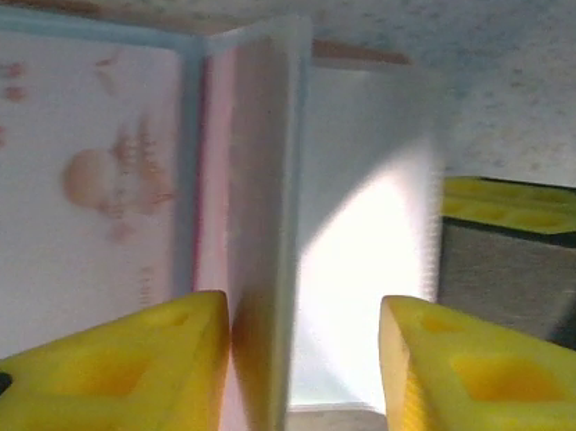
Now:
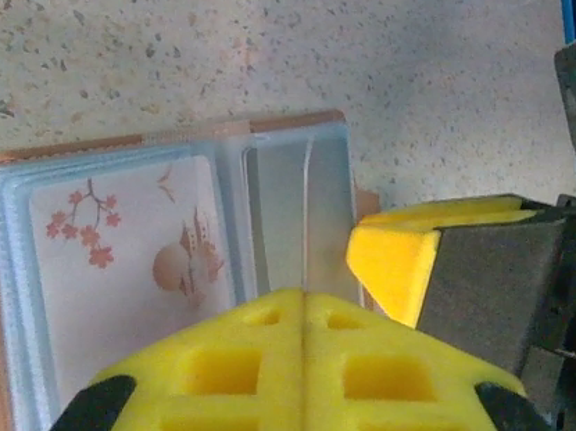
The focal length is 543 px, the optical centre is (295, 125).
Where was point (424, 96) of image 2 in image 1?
out of view
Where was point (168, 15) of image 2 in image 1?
[296, 10]
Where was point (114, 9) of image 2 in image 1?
[239, 5]
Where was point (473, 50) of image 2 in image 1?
out of view
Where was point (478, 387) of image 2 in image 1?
on the gripper
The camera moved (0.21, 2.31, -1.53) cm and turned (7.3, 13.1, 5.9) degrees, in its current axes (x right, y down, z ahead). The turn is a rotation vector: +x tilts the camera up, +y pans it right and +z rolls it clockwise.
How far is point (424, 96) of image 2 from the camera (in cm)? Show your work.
Same point in image 1: out of view, so can't triangulate
Depth ≈ 29.2 cm
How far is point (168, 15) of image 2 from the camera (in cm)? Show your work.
Same point in image 1: (296, 10)
Lens distortion: small
Corrected for the turn = (296, 10) rotated by (-7.3, -13.1, -5.9) degrees = (162, 86)
Shift in y = 86 − 15 = 71 px
Pixels from centre = 86 − 125 = -39 px
Depth = (focal length × move down − pixels from centre × move ahead) / shift = (543 × 2.31 − (-39) × (-1.53)) / 71 = (1254.33 − 59.67) / 71 = 1194.66 / 71 = 16.8 cm
